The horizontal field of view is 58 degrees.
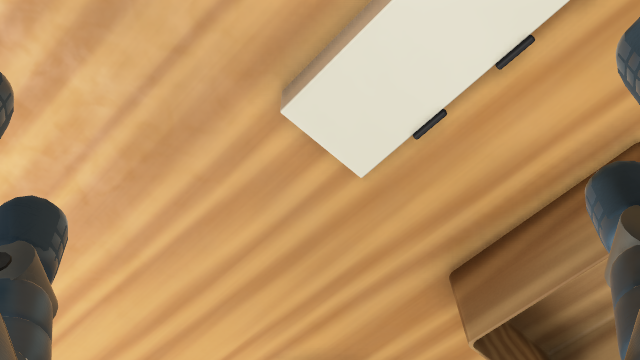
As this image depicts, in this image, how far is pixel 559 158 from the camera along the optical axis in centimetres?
51.2

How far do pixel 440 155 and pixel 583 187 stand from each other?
0.133 meters

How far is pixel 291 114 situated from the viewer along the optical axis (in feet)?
1.446

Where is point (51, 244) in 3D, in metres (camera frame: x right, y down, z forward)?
(-0.063, 0.015, 0.135)

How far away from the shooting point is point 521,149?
0.506 meters

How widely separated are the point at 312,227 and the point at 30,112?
0.863ft

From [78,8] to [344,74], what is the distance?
0.204 meters

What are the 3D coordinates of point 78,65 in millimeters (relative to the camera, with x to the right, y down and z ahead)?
(-190, -90, 456)

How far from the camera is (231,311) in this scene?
610 mm

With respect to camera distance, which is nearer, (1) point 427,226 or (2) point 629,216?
(2) point 629,216

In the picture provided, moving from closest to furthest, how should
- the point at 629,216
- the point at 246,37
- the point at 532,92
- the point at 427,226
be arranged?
the point at 629,216 < the point at 246,37 < the point at 532,92 < the point at 427,226

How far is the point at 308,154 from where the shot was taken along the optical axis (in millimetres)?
505

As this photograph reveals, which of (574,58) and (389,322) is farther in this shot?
(389,322)

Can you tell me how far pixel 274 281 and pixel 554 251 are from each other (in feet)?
0.876

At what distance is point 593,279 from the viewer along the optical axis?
1.932ft

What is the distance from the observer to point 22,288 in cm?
11.7

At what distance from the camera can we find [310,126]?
17.59 inches

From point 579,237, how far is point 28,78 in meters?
0.470

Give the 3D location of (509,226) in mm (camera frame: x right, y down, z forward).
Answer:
(181, 45, 554)

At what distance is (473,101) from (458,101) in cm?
1.3

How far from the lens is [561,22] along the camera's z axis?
1.456ft

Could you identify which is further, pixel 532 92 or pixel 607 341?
pixel 607 341

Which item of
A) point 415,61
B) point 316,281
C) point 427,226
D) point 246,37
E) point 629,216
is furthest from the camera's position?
point 316,281
